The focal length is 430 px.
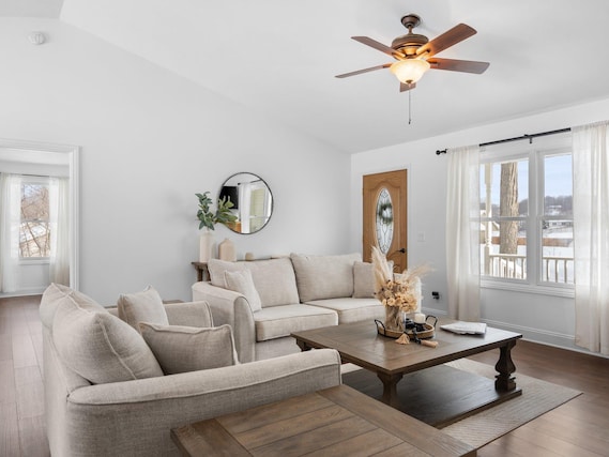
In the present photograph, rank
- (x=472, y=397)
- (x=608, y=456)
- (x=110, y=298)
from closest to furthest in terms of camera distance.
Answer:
(x=608, y=456) < (x=472, y=397) < (x=110, y=298)

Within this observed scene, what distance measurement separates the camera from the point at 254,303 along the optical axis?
147 inches

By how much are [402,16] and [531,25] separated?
892mm

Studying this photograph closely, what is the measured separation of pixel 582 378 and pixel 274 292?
264 cm

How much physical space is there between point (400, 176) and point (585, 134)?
7.39ft

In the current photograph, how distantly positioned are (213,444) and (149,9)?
399cm

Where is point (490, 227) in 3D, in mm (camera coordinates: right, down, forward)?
(2103, -12, 4787)

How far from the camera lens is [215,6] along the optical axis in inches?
145

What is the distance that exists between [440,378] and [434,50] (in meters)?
2.22

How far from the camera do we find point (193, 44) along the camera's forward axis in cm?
436

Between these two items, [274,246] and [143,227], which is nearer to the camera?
[143,227]

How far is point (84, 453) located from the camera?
1.25m

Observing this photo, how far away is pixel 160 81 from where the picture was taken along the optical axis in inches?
196

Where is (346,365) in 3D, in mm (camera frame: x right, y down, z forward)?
(336, 1099, 3428)

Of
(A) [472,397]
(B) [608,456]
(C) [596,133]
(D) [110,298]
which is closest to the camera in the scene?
(B) [608,456]

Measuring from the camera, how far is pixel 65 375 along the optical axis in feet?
4.68

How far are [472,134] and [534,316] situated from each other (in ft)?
6.83

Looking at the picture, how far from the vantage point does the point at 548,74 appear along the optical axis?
3.52 metres

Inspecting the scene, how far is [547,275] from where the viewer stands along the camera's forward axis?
4.27 metres

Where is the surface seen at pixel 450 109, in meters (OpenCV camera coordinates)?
(1.54, -1.25, 4.48)

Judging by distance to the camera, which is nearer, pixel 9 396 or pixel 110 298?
pixel 9 396

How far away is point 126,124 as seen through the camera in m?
4.79

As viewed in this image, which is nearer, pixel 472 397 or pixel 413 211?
pixel 472 397
